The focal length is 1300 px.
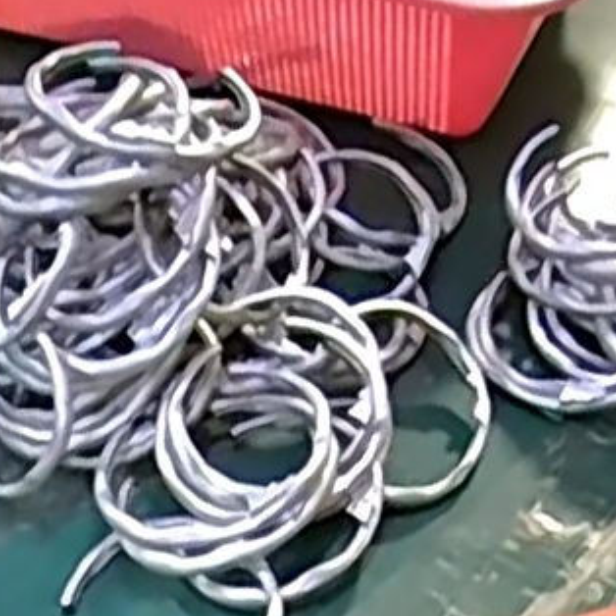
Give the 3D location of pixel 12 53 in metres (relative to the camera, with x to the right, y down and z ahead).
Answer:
(-0.128, -0.111, 0.558)

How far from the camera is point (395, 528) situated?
37.3cm

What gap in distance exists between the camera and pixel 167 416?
1.204 ft

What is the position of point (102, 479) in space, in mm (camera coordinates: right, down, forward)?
(-57, 48, 360)

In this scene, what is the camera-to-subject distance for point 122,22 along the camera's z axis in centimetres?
51.7

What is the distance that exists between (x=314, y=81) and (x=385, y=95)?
0.096 feet

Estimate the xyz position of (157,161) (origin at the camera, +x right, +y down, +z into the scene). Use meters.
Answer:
(-0.041, -0.040, 0.350)

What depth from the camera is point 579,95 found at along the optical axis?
53.8 cm

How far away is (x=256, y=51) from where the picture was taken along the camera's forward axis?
508 millimetres

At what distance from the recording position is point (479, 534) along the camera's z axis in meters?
0.373

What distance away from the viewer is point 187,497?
365 mm

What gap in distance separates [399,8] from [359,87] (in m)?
0.056

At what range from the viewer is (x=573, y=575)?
365 mm

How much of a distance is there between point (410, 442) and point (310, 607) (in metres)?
0.068

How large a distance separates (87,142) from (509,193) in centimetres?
16.1

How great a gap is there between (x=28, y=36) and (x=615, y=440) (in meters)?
0.299

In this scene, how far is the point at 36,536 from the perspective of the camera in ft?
1.198

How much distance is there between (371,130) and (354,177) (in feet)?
0.121
